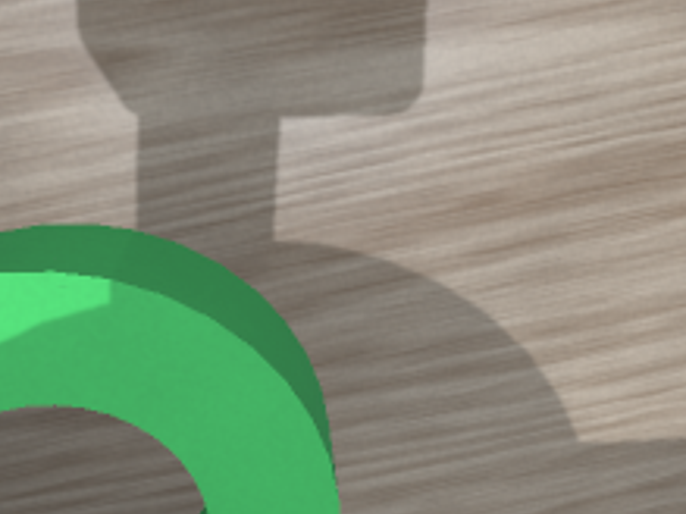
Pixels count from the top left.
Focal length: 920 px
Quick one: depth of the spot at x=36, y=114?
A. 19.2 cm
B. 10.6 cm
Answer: B
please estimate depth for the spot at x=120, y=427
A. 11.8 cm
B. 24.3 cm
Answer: A
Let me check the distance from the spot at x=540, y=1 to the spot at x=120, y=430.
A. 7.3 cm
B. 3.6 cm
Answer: A
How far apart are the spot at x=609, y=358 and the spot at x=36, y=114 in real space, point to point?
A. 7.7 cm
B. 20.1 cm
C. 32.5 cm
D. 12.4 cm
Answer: A
